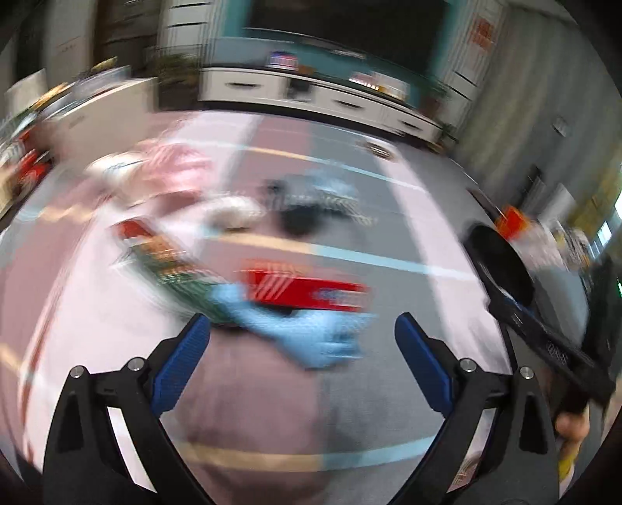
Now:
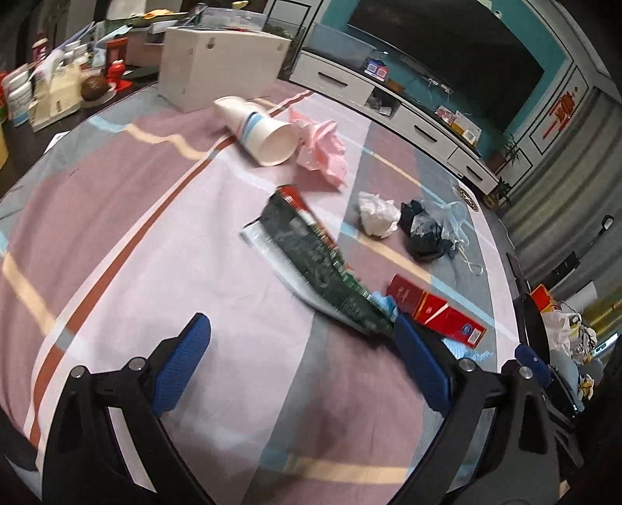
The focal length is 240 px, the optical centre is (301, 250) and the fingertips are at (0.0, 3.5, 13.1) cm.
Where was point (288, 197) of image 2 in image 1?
[119, 230]
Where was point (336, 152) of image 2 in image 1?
[184, 169]
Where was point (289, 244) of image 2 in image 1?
[138, 266]
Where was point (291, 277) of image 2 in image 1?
[147, 292]
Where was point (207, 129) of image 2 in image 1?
[96, 188]
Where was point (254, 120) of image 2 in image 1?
[112, 172]
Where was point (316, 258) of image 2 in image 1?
[154, 272]
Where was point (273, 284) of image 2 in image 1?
[136, 301]
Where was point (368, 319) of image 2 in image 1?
[212, 311]
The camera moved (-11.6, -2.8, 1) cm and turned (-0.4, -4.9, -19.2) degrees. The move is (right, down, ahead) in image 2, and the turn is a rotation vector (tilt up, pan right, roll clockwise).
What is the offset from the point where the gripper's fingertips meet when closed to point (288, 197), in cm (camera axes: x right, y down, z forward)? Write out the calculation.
Same point in image 1: (119, 230)
Lens distortion: too large to triangulate
Depth ≈ 15.7 cm
Right of the camera = (x − centre x) × depth / focal length = (288 − 301) × 15.7 / 240 = -0.9 cm
Down from the camera = (y − centre y) × depth / focal length = (197 − 250) × 15.7 / 240 = -3.5 cm
Offset = (right, down, depth) − fingertips = (-0.9, -3.5, 15.7) − (0.0, 3.5, 13.1) = (-0.9, -7.0, 2.6) cm
If I closed now, would that point be between the fingertips? no
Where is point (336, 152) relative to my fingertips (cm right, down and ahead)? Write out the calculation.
Same point in image 1: (184, 169)
Lens distortion: too large to triangulate
Depth ≈ 25.1 cm
Right of the camera ≈ 3.9 cm
Down from the camera ≈ -10.9 cm
Offset = (right, down, depth) − fingertips = (3.9, -10.9, 25.1) − (0.0, 3.5, 13.1) = (3.9, -14.4, 12.0) cm
If I closed now, would that point be between the fingertips? no
